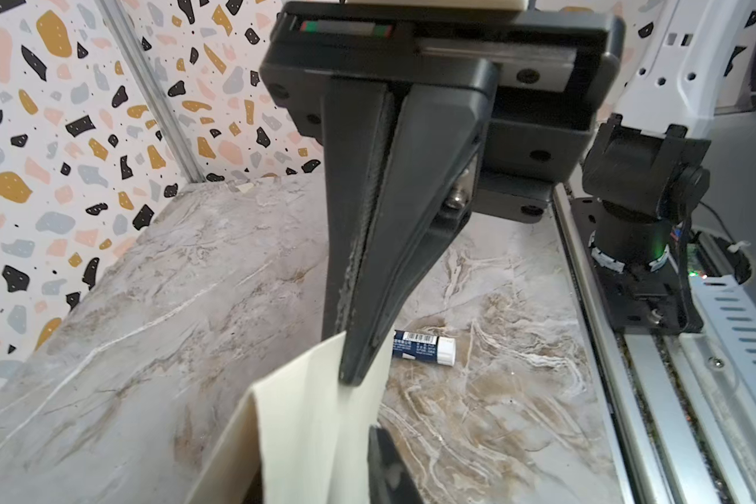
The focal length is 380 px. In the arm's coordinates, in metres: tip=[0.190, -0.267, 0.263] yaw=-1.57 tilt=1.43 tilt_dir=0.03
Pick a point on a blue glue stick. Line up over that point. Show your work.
Blue glue stick: at (418, 347)
Spot straight below the gripper: (329, 458)
Error right in the picture ≈ 0.035 m
Error up in the picture ≈ 0.208 m
Picture right, in the arm's axes = (cos(yaw), sin(yaw)) = (cos(-1.57), sin(-1.57)) = (0.001, -1.000)
Picture up, in the arm's axes = (-sin(yaw), cos(yaw)) = (1.000, 0.001)
Move = error right × picture right + error up × picture up = 0.035 × (0.001, -1.000) + 0.208 × (1.000, 0.001) = (0.208, -0.035) m
Target = tip + move = (0.190, -0.267) + (0.208, -0.035) = (0.398, -0.302) m
Length of the move = √(0.208² + (-0.035)²) = 0.211 m
Already lined up (within 0.02 m)? 0.211 ≥ 0.02, so no
